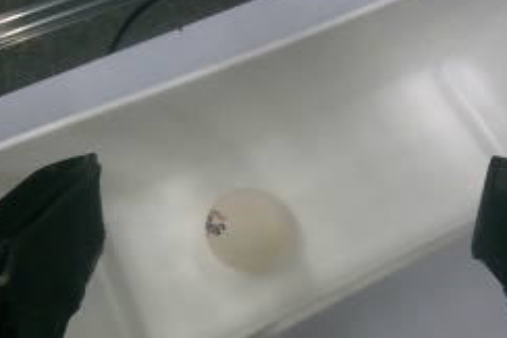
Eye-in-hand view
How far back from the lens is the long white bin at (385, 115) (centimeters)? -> The camera is 26.9 cm from the long white bin at (385, 115).
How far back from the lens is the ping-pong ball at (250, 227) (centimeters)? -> The camera is 24.4 cm from the ping-pong ball at (250, 227).
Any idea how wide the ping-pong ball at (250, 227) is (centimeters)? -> Somewhere near 5.1 cm.
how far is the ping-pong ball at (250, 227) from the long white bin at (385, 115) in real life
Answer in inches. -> roughly 4.1 in
